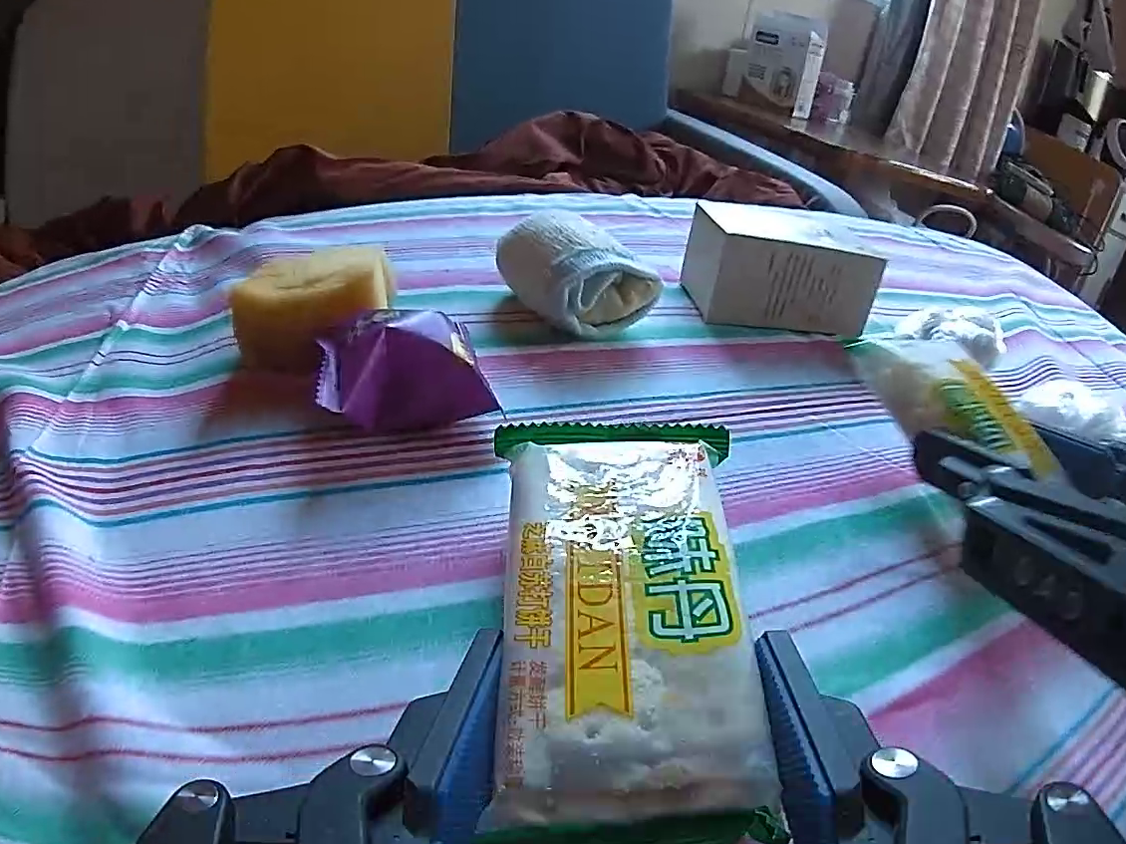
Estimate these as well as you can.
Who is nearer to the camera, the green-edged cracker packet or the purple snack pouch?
The green-edged cracker packet is closer.
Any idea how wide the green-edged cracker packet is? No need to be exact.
The green-edged cracker packet: about 0.04 m.
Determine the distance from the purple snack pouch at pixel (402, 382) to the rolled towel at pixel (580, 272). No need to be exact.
0.09 m or so.
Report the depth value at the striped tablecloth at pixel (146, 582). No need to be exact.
0.12 m, roughly.
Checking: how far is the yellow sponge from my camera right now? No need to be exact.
0.18 m from the camera.
